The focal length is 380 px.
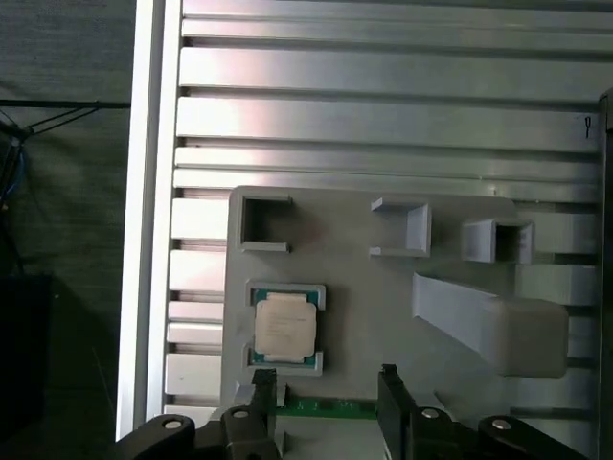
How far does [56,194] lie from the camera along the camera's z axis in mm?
1164

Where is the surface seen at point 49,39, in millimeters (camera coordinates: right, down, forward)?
(-809, -616, 1191)

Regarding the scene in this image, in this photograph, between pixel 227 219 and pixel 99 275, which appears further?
pixel 99 275

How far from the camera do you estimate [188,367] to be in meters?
0.291

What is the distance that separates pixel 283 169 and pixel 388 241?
0.098m

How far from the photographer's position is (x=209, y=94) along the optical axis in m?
0.300

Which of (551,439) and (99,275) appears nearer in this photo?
(551,439)

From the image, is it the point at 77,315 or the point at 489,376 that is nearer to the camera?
the point at 489,376

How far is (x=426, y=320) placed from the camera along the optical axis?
258mm

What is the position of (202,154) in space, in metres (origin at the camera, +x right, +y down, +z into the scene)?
(-0.079, -0.062, 0.296)

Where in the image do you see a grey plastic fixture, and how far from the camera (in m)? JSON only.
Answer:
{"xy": [383, 308], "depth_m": 0.285}

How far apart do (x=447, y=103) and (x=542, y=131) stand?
7.7 centimetres

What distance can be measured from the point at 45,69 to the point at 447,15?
1.334 m

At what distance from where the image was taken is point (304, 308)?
10.64 inches

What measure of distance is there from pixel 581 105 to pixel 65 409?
4.618 feet

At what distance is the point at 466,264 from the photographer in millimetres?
285

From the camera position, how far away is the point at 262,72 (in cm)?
29.6

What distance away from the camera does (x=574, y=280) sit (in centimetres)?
29.1
